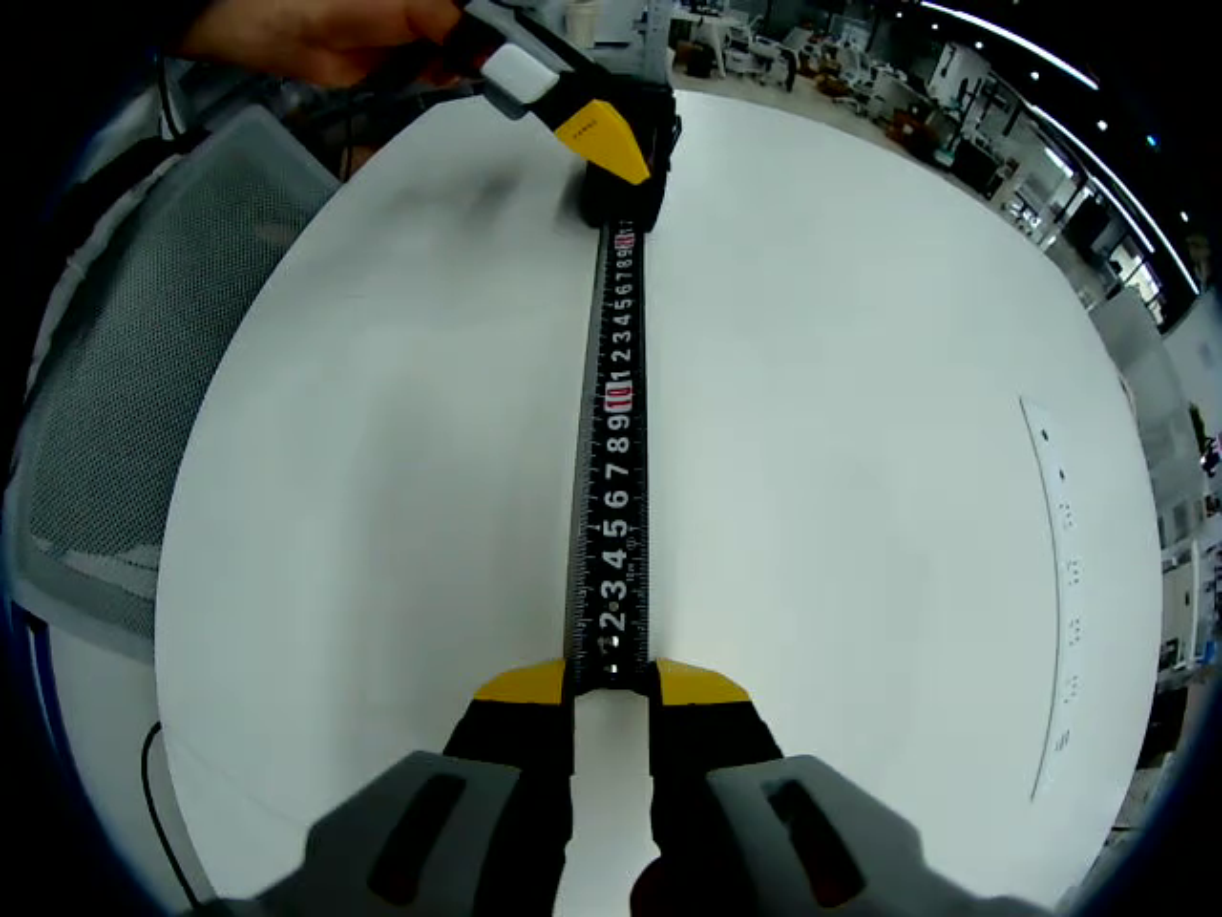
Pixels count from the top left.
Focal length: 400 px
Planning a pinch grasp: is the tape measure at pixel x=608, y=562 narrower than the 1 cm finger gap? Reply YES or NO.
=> NO
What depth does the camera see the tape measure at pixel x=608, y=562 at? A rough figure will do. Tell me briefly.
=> 12 cm.
